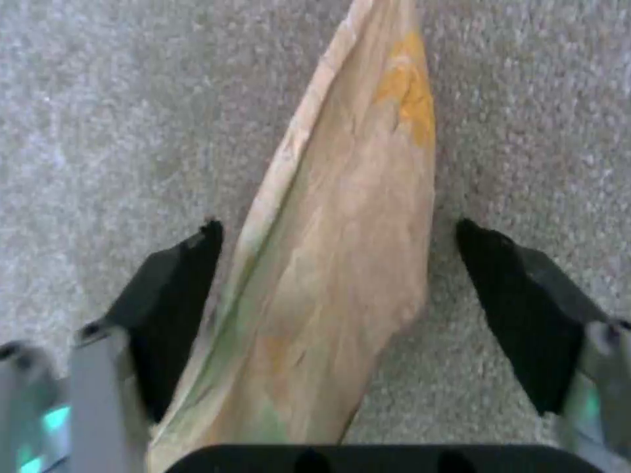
Prompt: In this photo, does the point at (455, 276) lie less than 20 centimetres from the point the shot was taken from? Write 1 for yes and 0 for no.
Response: 1

Prompt: Which has the larger distance to the camera, the point at (444, 395) or the point at (549, 380)? Tell me briefly.
Response: The point at (444, 395).

Prompt: Give the depth of the point at (614, 253) relative to the camera. Tell me briefly.
Response: Around 11.2 centimetres.

Prompt: Report the depth value at the point at (550, 359). Tell me briefly.
Response: Approximately 8.2 centimetres.

Prompt: How far into the scene is the point at (451, 165), counting from the camera? Tell me briefly.
Response: 11.8 centimetres, roughly.

